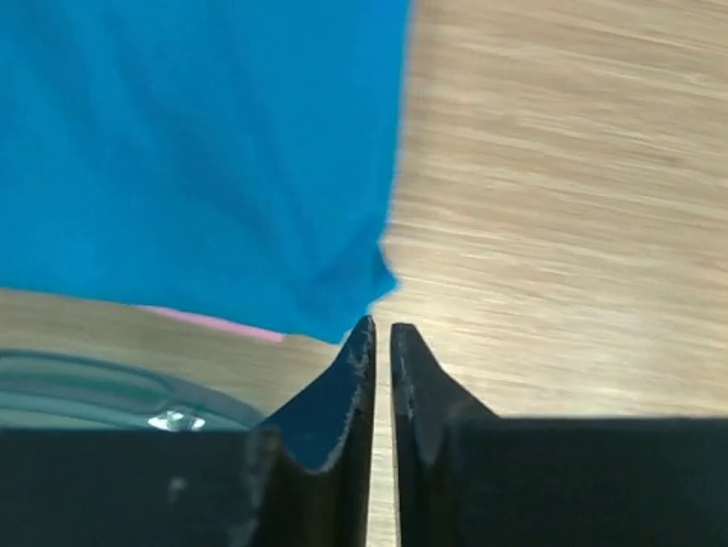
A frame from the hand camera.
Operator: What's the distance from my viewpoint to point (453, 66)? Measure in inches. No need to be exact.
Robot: 12
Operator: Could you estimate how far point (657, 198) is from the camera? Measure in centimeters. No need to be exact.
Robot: 31
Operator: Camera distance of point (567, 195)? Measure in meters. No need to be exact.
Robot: 0.31
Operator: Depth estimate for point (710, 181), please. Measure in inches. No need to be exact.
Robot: 12
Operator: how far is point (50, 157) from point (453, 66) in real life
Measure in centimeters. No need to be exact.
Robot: 20
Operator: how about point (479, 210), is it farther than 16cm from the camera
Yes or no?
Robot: yes
